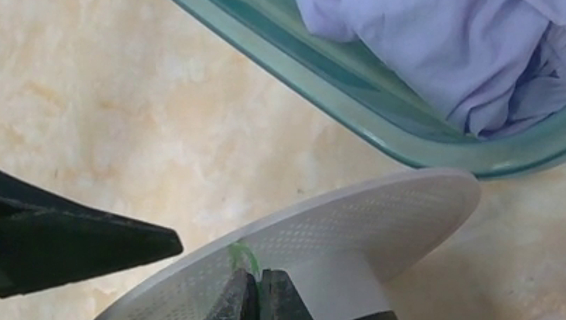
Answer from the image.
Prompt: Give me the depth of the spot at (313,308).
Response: About 23.5 centimetres

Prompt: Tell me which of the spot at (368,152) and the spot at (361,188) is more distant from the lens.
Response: The spot at (368,152)

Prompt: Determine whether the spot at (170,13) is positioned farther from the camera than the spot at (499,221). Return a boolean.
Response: True

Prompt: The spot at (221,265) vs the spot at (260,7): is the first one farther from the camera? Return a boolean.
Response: False

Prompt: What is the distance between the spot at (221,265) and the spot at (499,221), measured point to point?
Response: About 18.8 centimetres

